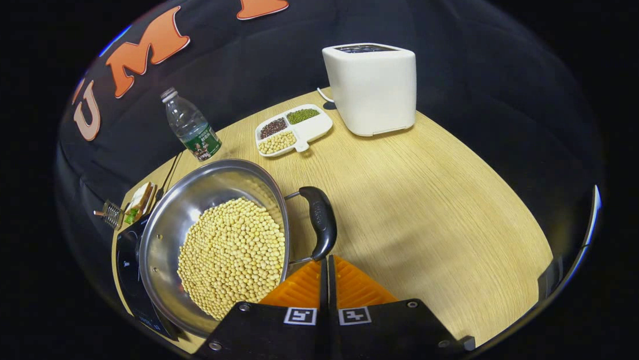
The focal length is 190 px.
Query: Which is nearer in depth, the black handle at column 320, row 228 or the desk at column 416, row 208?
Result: the black handle
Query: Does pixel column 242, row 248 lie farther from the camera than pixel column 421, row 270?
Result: yes
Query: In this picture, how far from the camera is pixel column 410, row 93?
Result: ~8.3 in
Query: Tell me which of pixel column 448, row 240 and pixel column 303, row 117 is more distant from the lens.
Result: pixel column 303, row 117
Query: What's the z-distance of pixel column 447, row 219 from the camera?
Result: ~6.3 in
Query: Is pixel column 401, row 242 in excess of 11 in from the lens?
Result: no
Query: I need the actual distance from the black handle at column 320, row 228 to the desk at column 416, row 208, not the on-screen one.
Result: ~4.7 in
